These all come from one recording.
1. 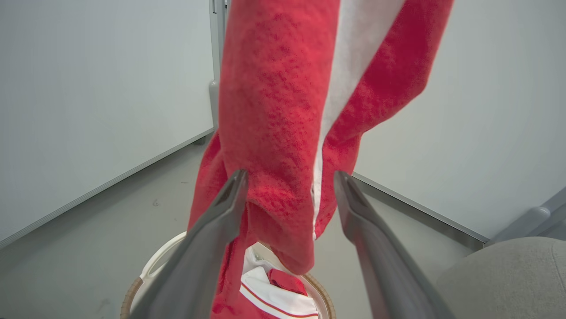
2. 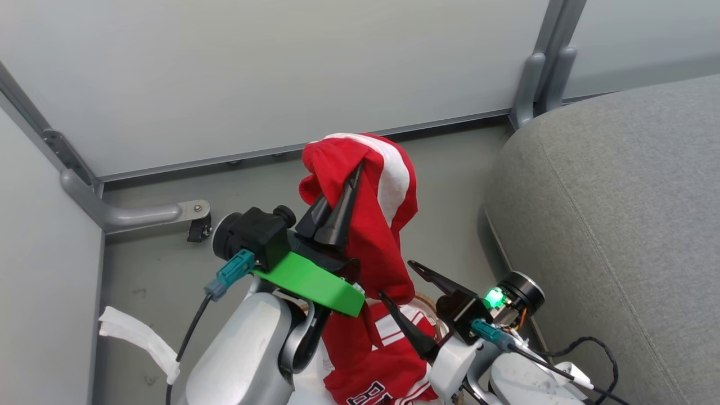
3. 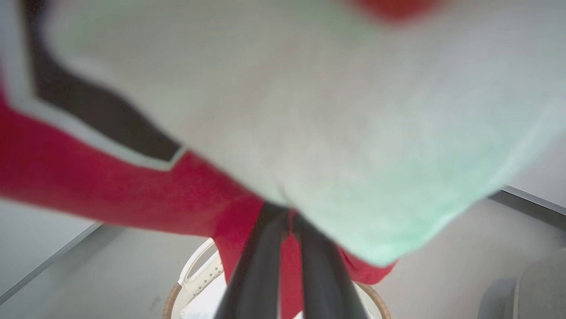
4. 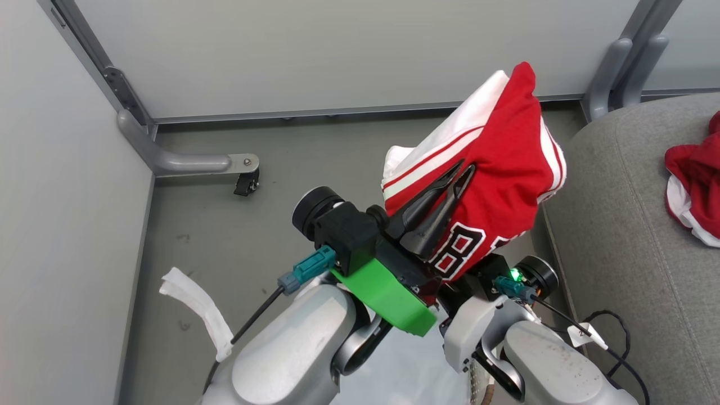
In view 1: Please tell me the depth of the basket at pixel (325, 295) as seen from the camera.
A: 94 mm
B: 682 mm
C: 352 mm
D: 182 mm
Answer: C
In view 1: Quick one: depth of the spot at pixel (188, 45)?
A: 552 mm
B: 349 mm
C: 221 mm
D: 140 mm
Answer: A
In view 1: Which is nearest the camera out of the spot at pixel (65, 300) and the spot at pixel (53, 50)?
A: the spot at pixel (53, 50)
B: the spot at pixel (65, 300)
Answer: A
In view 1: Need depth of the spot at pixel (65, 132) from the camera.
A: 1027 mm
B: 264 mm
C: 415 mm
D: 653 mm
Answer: C
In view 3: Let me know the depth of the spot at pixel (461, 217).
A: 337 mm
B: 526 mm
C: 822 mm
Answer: B
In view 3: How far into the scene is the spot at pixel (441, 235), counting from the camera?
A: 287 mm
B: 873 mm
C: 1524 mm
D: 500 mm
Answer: D
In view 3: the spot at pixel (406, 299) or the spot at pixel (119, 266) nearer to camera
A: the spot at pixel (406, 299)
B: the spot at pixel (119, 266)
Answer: A
